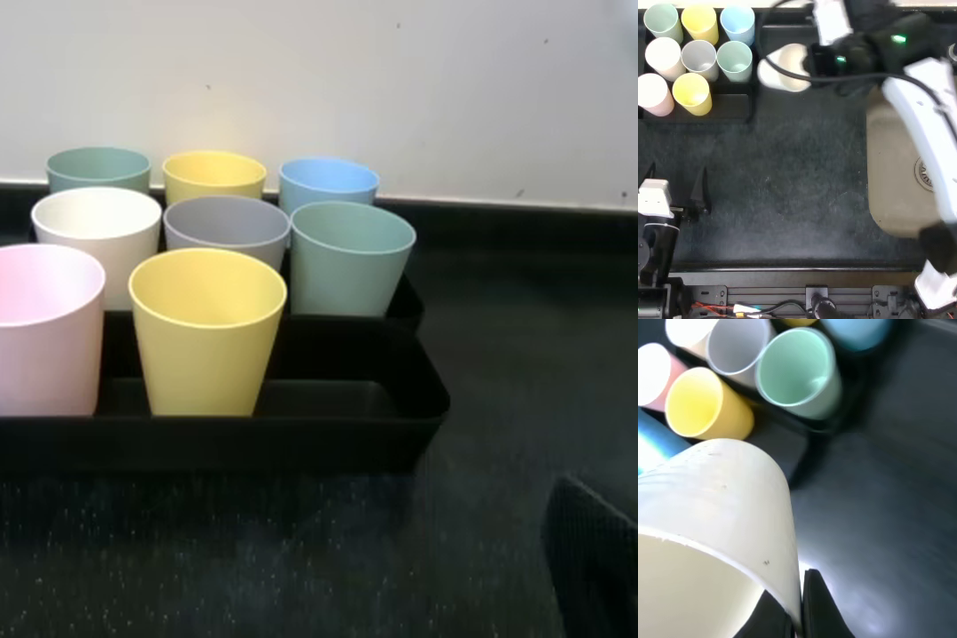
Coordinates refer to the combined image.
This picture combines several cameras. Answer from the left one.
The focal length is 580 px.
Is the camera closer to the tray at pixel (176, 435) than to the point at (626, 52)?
yes
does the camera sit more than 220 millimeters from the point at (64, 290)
yes
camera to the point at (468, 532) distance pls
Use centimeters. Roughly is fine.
29 centimeters
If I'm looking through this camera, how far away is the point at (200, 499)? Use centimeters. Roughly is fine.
28 centimeters
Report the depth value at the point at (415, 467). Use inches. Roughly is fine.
12 inches
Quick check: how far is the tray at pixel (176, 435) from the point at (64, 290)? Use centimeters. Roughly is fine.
9 centimeters
